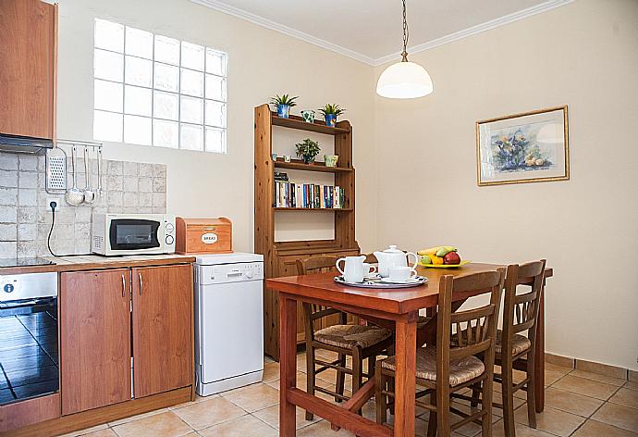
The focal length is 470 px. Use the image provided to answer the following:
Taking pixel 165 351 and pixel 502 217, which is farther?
pixel 502 217

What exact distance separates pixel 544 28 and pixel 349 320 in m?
3.05

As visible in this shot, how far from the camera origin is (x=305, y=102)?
449 centimetres

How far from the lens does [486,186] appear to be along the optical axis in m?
4.16

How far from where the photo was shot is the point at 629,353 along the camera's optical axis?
338cm

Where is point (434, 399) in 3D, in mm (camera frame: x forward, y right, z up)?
(2477, 610, -958)

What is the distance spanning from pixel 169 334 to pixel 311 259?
100cm

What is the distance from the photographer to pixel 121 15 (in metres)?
3.31

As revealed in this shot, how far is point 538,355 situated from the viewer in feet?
9.41

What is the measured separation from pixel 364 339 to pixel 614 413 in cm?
160

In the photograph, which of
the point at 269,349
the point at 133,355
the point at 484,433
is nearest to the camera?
the point at 484,433

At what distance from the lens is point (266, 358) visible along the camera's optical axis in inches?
154

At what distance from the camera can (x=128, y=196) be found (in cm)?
332

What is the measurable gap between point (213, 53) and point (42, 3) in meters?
1.44

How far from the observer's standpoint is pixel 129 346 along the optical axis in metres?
2.75

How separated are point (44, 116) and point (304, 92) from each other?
2421mm

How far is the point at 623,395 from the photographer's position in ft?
10.1

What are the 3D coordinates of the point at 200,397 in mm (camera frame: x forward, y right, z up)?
(3064, -779, -1174)

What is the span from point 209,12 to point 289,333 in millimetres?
2726

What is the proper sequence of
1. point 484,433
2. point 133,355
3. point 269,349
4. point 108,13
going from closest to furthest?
point 484,433
point 133,355
point 108,13
point 269,349

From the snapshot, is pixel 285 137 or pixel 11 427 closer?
pixel 11 427

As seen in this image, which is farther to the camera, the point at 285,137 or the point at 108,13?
the point at 285,137

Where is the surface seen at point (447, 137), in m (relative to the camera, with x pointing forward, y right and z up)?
(4.47, 1.23, 0.77)
